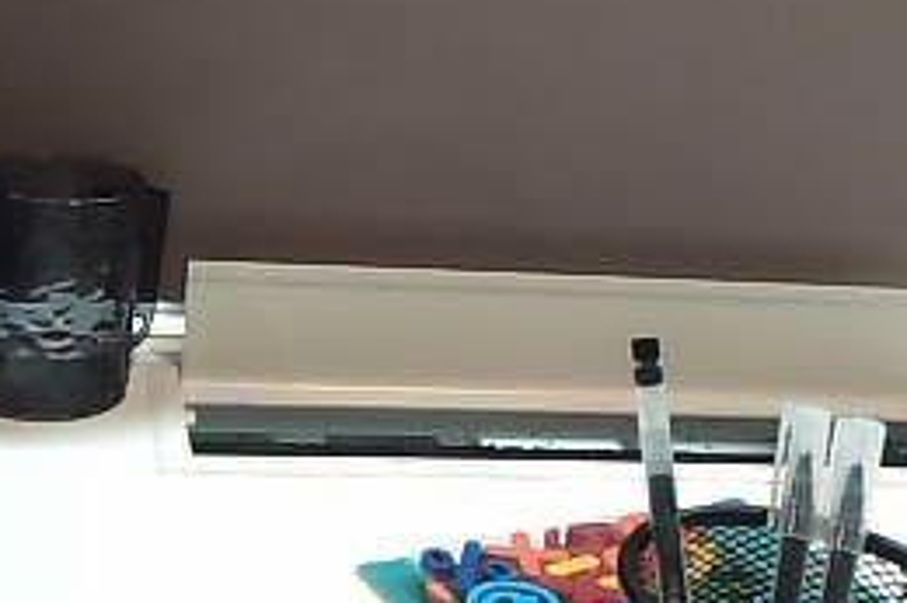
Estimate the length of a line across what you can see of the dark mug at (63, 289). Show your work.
Physical size: about 11.3 cm
Edge pixels: (61, 417), (67, 159)
Size in the image = sqrt((67 - 61)^2 + (417 - 159)^2) = 258 px
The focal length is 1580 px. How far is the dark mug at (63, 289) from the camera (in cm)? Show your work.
Depth = focal length * physical size / size in the image = 1580 * 11.3 / 258 = 69.2 cm
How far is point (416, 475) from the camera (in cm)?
65.8
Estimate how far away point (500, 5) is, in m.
0.753
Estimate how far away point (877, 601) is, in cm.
41.6
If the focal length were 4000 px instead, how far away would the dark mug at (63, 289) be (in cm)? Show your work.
Depth = focal length * physical size / size in the image = 4000 * 11.3 / 258 = 175.2 cm
